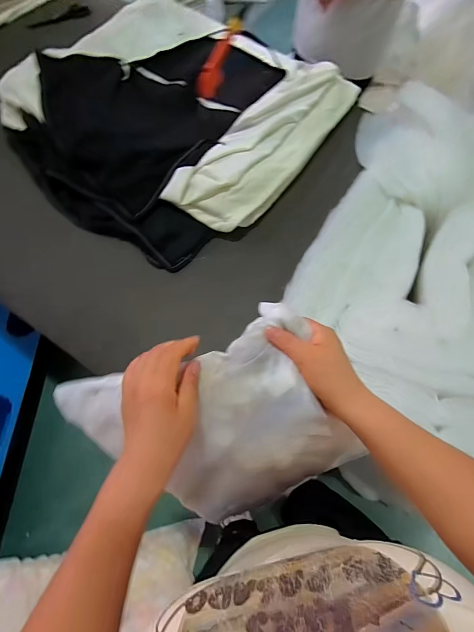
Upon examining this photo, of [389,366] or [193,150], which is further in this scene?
[193,150]

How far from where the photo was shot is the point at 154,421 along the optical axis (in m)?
0.316

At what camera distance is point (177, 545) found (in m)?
1.117

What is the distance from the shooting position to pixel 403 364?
2.171 feet

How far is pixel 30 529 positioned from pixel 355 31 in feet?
6.890

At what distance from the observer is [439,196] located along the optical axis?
0.851m

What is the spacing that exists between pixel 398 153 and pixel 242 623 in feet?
3.374

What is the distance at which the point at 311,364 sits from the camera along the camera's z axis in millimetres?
357

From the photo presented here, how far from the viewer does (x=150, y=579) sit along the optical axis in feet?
3.313

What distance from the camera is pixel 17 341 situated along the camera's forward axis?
1.344m

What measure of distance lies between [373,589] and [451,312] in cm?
60.9

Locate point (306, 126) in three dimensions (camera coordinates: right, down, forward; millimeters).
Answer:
(209, -570, 971)

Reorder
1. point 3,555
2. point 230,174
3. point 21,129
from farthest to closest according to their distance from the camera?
point 3,555 → point 21,129 → point 230,174

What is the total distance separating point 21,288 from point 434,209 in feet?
3.460

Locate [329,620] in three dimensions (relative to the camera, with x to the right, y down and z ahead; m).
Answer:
(0.059, 0.194, 0.205)

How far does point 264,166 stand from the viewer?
0.874 metres

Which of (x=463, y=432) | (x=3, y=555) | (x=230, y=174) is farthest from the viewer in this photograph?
(x=3, y=555)

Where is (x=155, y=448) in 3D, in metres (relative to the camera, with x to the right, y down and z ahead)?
(-0.080, 0.130, 0.315)

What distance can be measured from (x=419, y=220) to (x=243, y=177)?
1.555 feet

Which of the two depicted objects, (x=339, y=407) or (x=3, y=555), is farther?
(x=3, y=555)

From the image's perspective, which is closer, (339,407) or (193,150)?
(339,407)

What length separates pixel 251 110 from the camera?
978mm

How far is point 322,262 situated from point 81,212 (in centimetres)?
63.2
